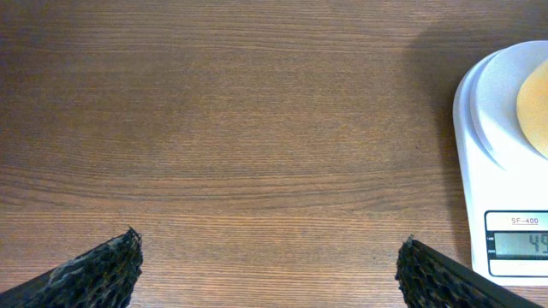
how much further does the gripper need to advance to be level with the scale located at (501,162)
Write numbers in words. Fourteen centimetres.
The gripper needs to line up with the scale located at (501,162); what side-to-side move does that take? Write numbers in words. Twenty centimetres right.
